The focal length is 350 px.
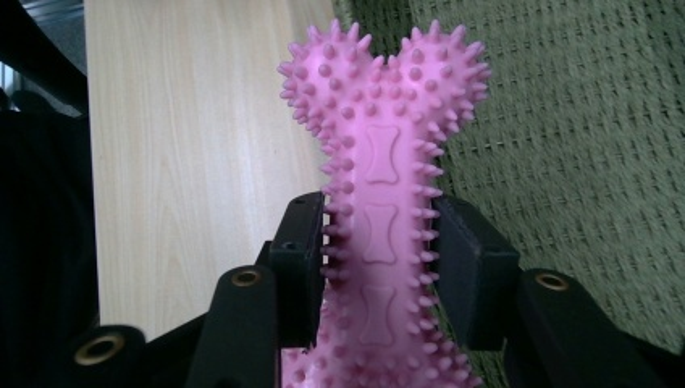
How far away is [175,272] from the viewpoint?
11.26 inches

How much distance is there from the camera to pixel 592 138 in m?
0.259

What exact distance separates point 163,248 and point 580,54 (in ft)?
1.209

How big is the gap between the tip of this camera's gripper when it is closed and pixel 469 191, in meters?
0.174

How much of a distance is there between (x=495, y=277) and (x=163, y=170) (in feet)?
0.991

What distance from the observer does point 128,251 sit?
29.5 centimetres

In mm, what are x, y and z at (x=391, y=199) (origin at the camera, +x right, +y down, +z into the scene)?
(11, 1, 79)

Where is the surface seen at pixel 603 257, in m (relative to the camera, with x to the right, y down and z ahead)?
(0.183, 0.045, 0.244)

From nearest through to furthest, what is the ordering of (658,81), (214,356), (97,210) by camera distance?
(214,356) < (658,81) < (97,210)

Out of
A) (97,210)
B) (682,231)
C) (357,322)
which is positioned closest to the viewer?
(357,322)

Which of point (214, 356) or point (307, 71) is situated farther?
point (307, 71)

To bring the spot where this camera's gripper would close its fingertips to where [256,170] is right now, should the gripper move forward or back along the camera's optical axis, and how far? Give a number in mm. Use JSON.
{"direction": "forward", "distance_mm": 180}

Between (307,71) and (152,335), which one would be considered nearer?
(307,71)

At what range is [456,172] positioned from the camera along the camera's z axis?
0.875ft

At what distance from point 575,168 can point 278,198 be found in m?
0.227

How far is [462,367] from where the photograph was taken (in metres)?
0.079

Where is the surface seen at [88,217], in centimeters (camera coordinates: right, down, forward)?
(-27.6, 2.6, 37.9)

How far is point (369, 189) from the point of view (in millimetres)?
80

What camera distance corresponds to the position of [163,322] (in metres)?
0.280

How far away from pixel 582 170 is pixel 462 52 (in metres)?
0.230

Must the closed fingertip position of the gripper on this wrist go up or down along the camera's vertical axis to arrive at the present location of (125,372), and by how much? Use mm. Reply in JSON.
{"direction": "down", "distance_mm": 18}

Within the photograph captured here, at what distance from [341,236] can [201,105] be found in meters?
0.277

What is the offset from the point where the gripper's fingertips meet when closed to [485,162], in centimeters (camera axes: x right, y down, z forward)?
(10.0, -3.0, 15.4)

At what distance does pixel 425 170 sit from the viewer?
0.262 ft

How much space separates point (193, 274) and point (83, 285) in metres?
0.168

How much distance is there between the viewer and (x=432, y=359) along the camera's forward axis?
7.6cm
